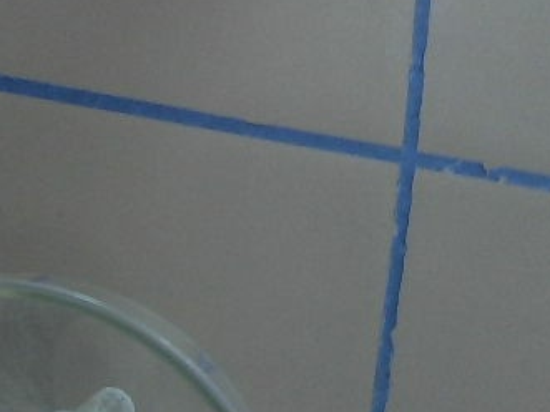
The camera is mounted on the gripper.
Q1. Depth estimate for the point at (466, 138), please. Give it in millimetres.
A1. The camera is 491 mm from the point at (466, 138).

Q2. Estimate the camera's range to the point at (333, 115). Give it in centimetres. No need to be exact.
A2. The camera is 47 cm from the point at (333, 115).

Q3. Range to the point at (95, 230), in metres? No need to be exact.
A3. Roughly 0.44 m from the viewpoint.

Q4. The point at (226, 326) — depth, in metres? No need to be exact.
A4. 0.45 m from the camera.

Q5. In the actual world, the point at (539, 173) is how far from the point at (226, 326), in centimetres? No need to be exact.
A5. Just about 22 cm.

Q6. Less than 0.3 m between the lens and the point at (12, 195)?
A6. No.

